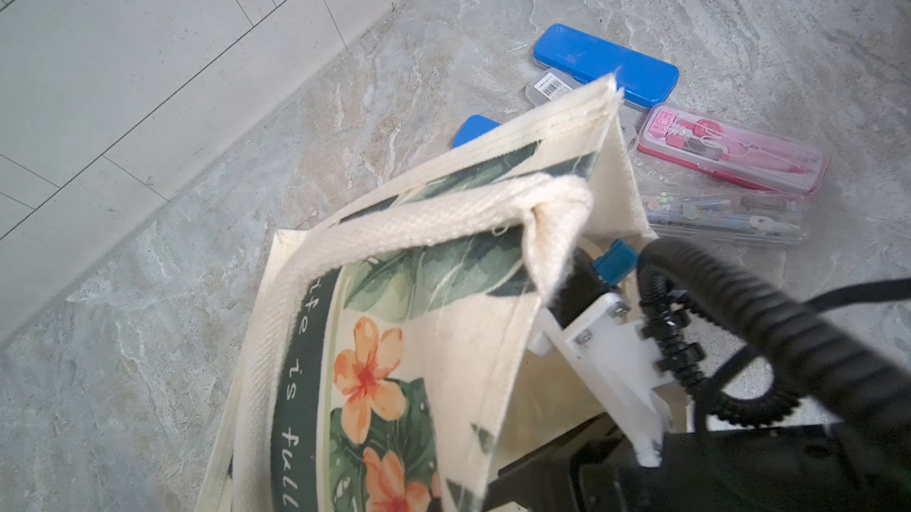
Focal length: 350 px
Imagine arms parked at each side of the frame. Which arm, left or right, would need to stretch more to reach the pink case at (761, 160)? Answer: left
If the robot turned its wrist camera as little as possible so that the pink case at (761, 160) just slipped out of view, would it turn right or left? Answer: left
